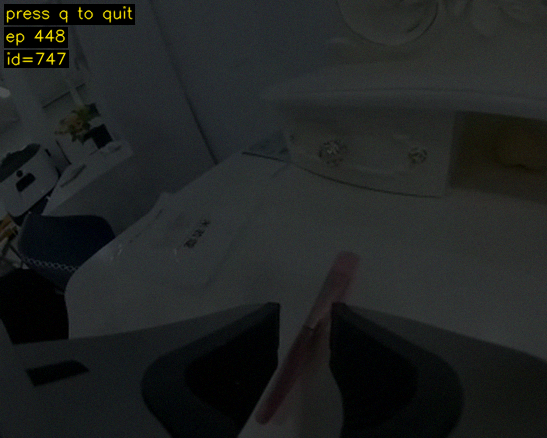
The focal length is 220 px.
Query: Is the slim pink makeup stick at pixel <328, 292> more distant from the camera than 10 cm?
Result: yep
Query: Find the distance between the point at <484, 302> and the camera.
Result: 9.2 cm
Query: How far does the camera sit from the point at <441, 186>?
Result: 14.8 cm
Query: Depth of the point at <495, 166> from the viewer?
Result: 15.0 cm
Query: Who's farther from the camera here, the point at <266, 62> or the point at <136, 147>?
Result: the point at <136, 147>
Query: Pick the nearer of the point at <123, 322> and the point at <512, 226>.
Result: the point at <512, 226>
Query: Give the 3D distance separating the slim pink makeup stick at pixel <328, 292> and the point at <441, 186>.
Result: 12.3 cm
